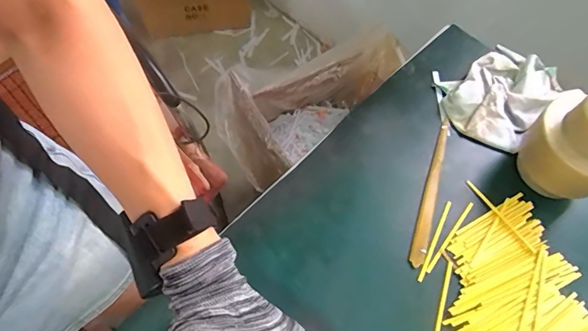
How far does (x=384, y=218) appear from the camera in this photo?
479 millimetres

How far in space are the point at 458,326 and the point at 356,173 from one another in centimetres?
20.0

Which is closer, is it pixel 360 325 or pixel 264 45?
pixel 360 325

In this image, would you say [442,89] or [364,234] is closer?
[364,234]

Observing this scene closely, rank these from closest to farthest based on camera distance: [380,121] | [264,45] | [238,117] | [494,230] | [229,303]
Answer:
[229,303], [494,230], [380,121], [238,117], [264,45]

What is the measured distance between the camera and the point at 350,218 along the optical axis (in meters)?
0.476

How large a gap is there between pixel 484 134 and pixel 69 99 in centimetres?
48.3

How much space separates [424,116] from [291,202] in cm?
22.4

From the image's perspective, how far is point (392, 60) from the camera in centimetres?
105.7

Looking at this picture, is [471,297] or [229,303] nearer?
[229,303]

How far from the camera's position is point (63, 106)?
0.903 feet

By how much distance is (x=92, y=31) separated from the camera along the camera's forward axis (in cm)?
26.4

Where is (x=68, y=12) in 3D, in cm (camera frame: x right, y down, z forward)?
(-14.0, -9.5, 25.3)

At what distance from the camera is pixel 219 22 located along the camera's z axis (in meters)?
1.453

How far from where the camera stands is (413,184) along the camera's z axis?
1.649 feet

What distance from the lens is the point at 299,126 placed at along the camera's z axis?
1161 millimetres

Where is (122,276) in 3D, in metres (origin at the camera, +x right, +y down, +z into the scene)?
(-0.222, 0.144, 0.528)

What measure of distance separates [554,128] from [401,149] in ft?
0.555

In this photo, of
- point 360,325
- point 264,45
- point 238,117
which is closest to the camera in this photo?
point 360,325

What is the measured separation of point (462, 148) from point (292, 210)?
24.4 cm

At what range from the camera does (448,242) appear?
47.4 centimetres

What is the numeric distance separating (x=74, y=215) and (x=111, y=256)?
0.090 m

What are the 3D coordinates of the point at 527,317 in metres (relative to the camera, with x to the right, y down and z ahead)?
(0.247, 0.161, 0.432)
